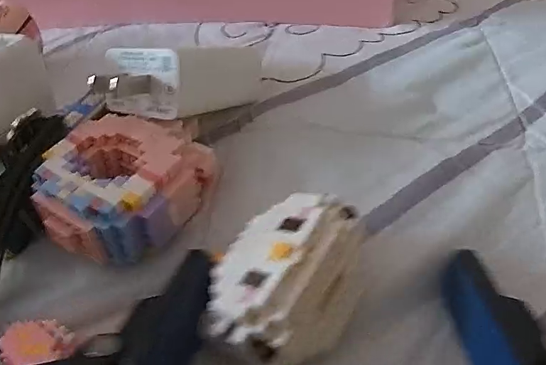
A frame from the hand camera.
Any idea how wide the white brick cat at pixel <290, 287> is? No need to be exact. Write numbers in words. three centimetres
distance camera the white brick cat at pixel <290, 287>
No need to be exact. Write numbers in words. nine centimetres
